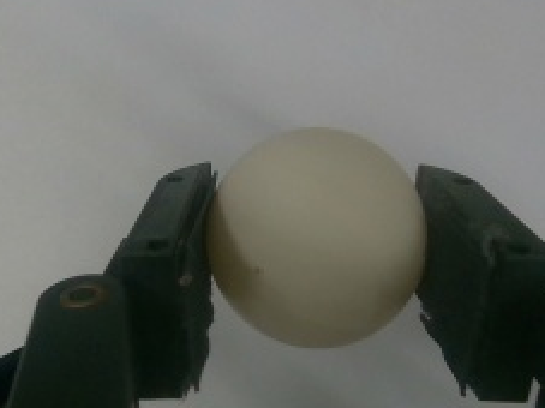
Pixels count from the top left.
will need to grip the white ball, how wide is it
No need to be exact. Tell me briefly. Approximately 39 mm.
